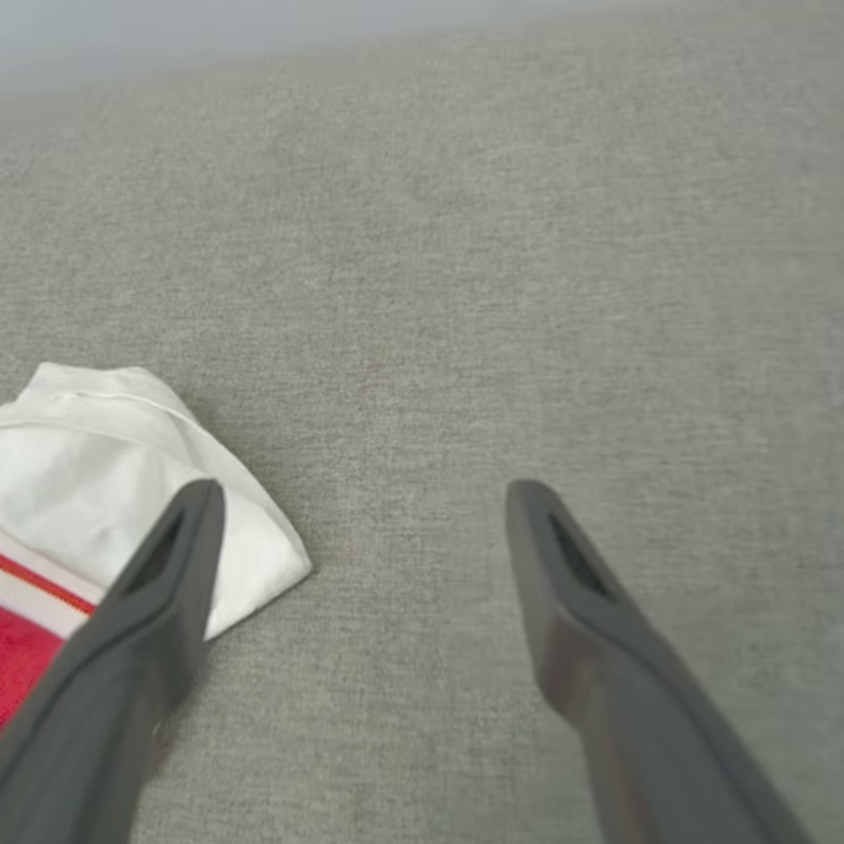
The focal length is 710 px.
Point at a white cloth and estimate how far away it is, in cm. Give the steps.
Position in the image: (75, 461)
Edges: (64, 564), (201, 427)
Span in pixels = √((201 − 64)² + (564 − 427)²) = 194 px
Real span ≈ 5.0 cm
Distance from the camera = focal length × real span ÷ span in pixels = 710 × 5.0 ÷ 194 = 18.3 cm
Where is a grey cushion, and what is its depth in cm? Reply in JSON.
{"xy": [800, 264], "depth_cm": 21.0}
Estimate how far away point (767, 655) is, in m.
0.165
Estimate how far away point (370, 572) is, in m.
0.191
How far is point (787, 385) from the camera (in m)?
0.193
